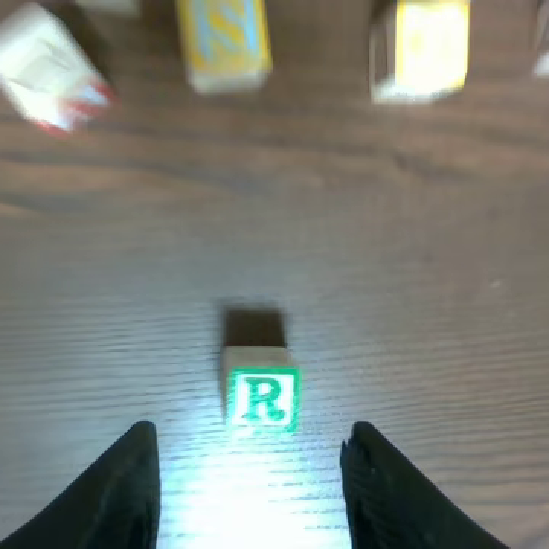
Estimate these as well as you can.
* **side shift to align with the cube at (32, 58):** Left by 7.6 centimeters.
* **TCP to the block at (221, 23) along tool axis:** 13.3 centimeters.
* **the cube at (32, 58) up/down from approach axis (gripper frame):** Up by 6.4 centimeters.
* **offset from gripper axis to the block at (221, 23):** Left by 0.9 centimeters and up by 7.5 centimeters.
